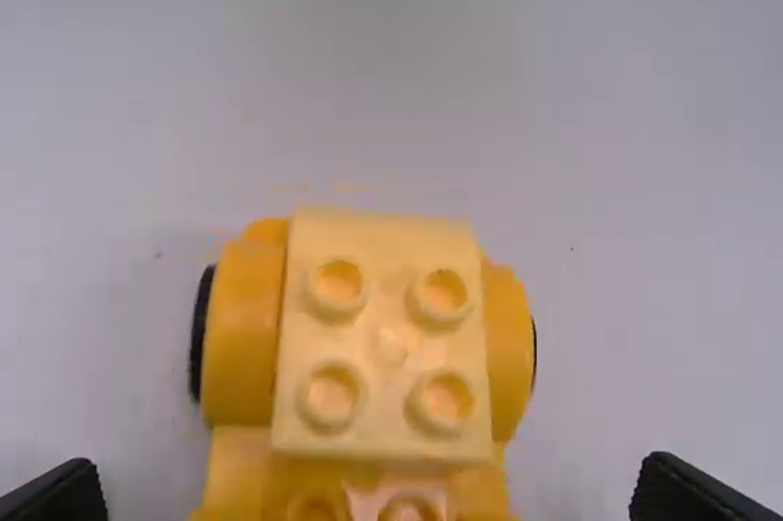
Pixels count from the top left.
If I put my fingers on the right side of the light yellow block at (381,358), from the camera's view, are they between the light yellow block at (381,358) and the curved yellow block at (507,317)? yes
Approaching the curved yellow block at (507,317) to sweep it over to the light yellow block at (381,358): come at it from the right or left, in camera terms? right
